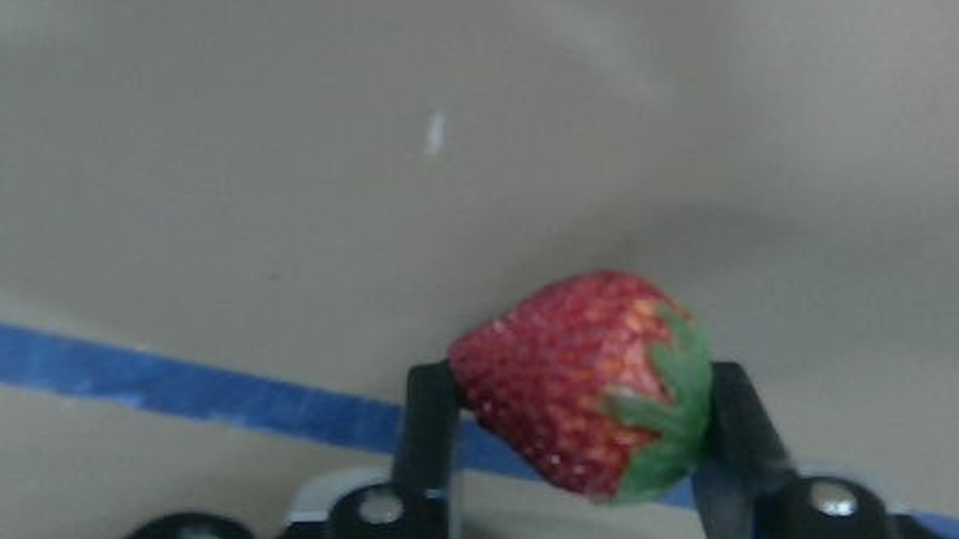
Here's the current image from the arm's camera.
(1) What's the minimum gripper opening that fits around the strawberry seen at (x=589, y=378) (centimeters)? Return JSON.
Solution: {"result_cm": 3.2}
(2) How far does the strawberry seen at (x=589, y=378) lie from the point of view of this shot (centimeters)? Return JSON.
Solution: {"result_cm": 13.6}
